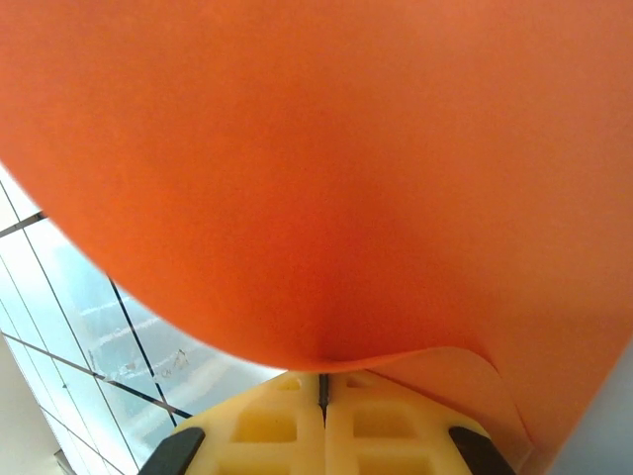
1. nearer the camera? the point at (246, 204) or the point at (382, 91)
The point at (382, 91)
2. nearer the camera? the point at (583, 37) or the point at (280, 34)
The point at (583, 37)
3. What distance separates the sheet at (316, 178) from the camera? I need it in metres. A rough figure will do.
About 0.07 m
